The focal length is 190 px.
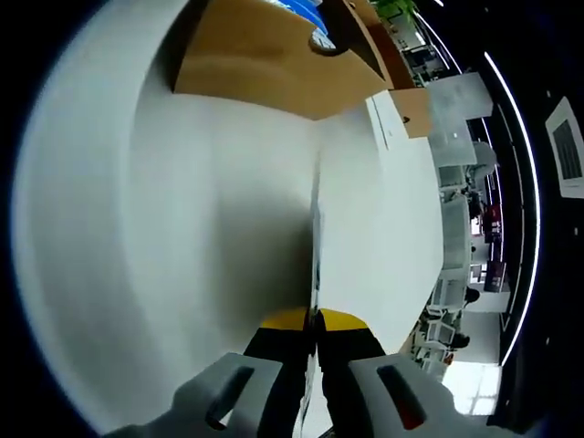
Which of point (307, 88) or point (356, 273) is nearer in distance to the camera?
point (307, 88)

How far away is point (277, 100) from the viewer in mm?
143

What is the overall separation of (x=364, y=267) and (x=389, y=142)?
0.251m

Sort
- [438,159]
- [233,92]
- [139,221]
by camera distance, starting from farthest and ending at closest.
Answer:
[438,159], [233,92], [139,221]

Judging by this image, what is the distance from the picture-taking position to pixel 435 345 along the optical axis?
2113 millimetres

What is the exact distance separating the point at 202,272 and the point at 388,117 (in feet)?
1.444

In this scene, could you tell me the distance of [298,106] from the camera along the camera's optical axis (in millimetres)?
156

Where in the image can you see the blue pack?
(306, 7)

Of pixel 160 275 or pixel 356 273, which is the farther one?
pixel 356 273

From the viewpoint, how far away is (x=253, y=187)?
143mm

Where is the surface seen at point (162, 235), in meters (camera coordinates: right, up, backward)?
(-0.089, -0.008, -0.098)

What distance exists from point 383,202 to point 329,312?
23.2cm

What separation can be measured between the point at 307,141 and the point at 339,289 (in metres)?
0.159

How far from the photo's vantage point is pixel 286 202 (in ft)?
0.532

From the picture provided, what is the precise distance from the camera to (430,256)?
49.7 cm

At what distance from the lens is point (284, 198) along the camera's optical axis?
0.161 meters

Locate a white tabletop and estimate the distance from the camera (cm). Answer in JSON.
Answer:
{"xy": [383, 228], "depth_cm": 27.6}

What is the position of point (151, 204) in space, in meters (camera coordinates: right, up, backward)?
(-0.096, 0.011, -0.093)

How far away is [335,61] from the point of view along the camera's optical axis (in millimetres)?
96
